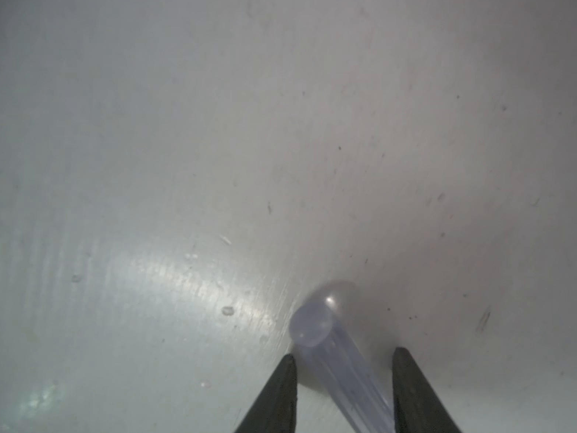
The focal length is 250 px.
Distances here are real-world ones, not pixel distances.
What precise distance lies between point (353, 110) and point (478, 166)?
45 millimetres

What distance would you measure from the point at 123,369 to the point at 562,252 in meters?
0.166

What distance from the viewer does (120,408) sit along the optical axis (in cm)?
10.6

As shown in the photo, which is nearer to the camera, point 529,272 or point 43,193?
point 529,272

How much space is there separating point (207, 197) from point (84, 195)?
0.039 metres

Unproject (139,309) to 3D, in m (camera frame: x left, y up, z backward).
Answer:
(0.052, -0.031, -0.098)

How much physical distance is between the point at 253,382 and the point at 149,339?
0.041m

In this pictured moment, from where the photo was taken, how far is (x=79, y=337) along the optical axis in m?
0.103

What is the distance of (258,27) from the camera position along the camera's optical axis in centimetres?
7.8

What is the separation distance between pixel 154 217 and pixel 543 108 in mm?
131

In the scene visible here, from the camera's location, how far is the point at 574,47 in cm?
6.3

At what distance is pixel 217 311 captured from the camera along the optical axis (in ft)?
0.307

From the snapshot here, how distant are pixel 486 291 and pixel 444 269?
0.70 inches

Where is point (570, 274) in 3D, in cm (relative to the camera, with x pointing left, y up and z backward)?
(-10.1, -1.9, -7.1)

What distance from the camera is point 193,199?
88 mm

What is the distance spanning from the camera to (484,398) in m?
0.083

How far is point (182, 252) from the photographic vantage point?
0.092 meters

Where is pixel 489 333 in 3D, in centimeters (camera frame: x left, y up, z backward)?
(-7.5, -4.1, -7.9)

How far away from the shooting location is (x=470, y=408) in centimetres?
8.4

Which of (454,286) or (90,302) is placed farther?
(90,302)

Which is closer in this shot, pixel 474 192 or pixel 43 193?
pixel 474 192
